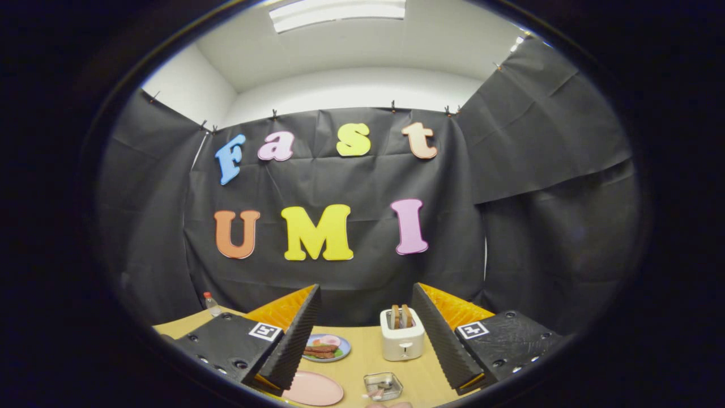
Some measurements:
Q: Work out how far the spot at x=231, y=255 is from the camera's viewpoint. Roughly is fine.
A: 76 cm.
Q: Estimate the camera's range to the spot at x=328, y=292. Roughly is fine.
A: 76 cm.
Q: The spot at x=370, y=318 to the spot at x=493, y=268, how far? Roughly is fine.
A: 66 cm.
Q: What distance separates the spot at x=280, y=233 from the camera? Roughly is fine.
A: 83 cm.
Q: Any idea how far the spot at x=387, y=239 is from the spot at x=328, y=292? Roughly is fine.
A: 41 cm.
